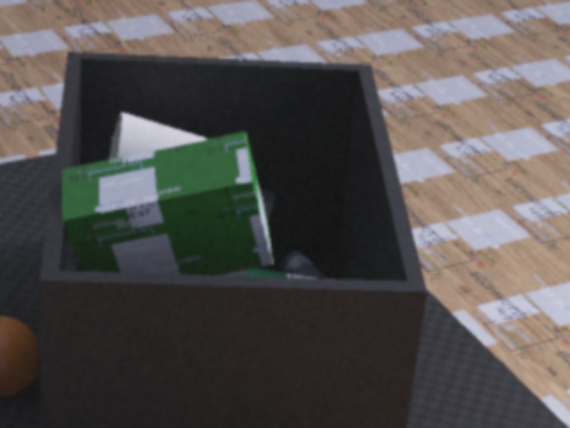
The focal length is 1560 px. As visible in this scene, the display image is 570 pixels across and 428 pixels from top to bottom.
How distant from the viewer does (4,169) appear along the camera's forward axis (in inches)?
69.27

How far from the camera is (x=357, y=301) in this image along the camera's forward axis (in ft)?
3.998

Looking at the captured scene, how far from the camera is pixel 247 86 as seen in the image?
1546mm

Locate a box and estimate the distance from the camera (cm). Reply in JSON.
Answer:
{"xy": [169, 212], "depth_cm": 127.1}

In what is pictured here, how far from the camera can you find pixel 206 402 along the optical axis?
4.139 feet

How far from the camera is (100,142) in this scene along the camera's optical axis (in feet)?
5.148

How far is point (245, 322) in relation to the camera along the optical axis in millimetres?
1222

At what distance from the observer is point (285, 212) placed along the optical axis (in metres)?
1.626

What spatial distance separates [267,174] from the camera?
1601 mm

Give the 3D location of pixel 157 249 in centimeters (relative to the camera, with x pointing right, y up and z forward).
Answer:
(-10.6, -3.0, 129.6)
